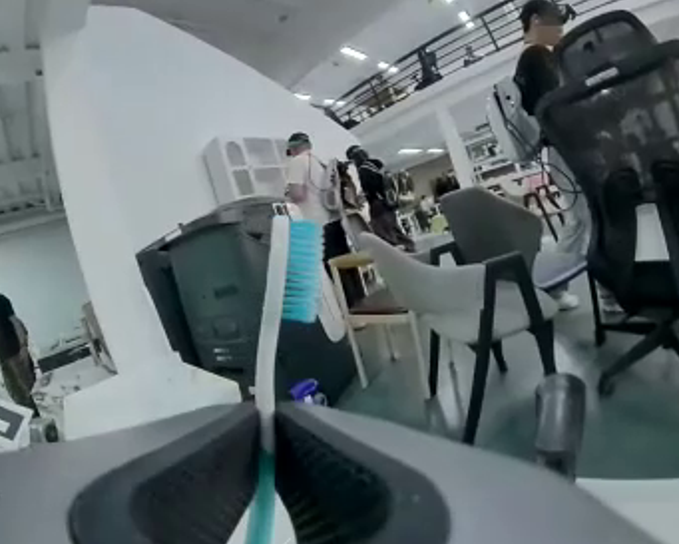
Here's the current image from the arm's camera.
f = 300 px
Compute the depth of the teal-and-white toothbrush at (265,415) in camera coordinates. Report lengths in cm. Around 10.1 centimetres.
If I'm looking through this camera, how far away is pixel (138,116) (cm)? Around 196.3 centimetres.
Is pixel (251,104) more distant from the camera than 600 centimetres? No.
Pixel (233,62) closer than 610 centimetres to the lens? Yes.
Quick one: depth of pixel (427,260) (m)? Around 1.229 metres.
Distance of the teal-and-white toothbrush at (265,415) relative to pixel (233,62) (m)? Around 3.926 metres.
